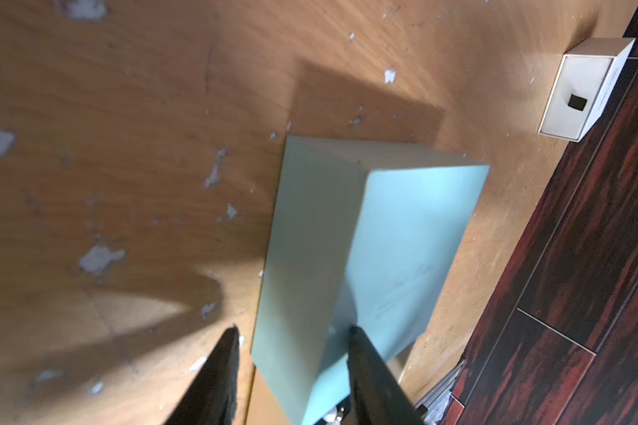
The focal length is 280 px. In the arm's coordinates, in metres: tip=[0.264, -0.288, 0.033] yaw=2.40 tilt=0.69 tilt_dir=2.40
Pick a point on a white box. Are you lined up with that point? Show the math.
White box: pixel (593, 63)
Spot straight below the gripper: (283, 338)
Offset right in the picture ≈ 0.369 m
Offset up in the picture ≈ 0.061 m
Picture right, in the arm's axes = (cos(yaw), sin(yaw)) = (cos(2.40), sin(2.40)) = (-0.737, 0.675)
Picture up, in the arm's axes = (-sin(yaw), cos(yaw)) = (-0.675, -0.737)
Move = offset right × picture right + offset up × picture up = 0.369 × (-0.737, 0.675) + 0.061 × (-0.675, -0.737) = (-0.313, 0.204) m
Goal = tip + move = (0.264, -0.288) + (-0.313, 0.204) = (-0.049, -0.084) m
Distance to move = √((-0.313)² + 0.204²) = 0.374 m
Lined up (within 0.02 m)? 0.374 ≥ 0.02, so no
